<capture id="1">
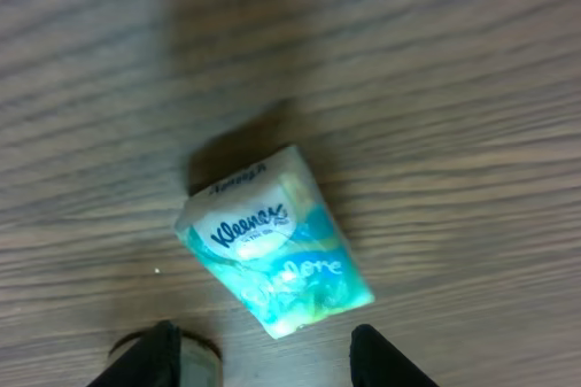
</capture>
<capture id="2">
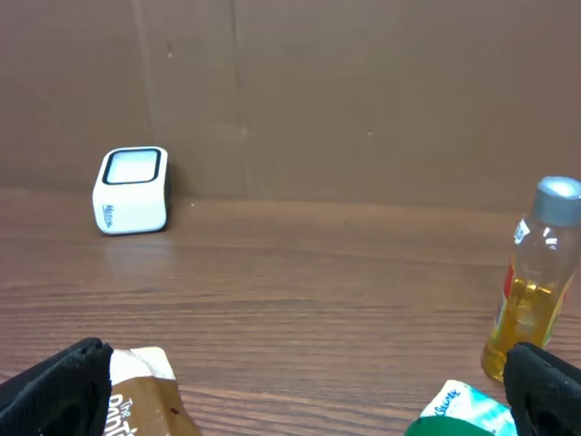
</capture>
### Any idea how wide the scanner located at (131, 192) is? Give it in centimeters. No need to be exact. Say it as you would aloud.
nine centimetres

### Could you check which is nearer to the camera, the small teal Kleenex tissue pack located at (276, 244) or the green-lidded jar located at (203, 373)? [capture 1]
the small teal Kleenex tissue pack

